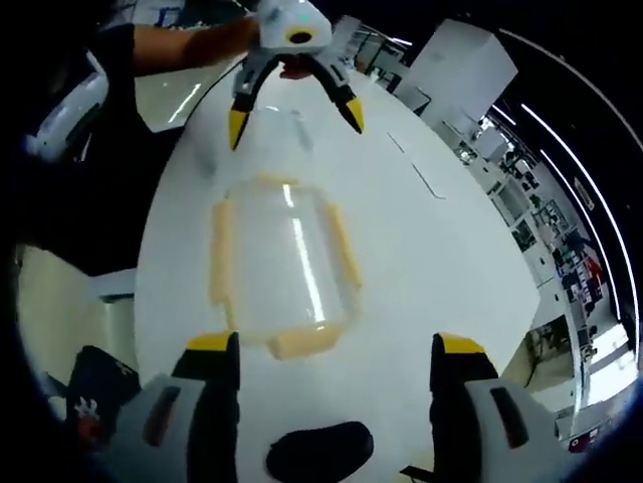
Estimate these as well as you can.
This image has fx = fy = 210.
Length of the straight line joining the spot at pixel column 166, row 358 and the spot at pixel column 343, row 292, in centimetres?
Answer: The distance is about 20.1 centimetres.
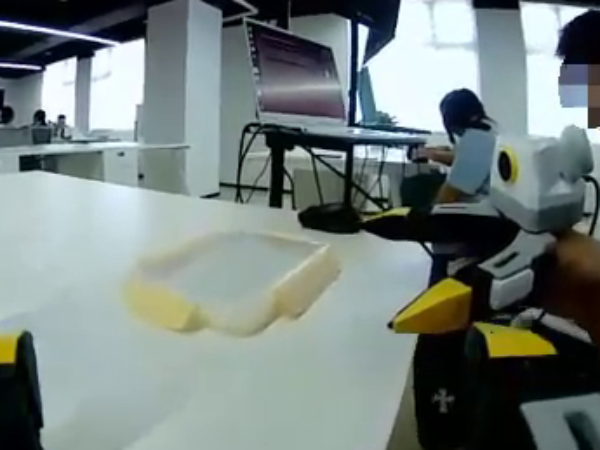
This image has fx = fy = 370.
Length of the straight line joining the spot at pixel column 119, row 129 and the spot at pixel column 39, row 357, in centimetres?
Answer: The distance is about 559.8 centimetres.
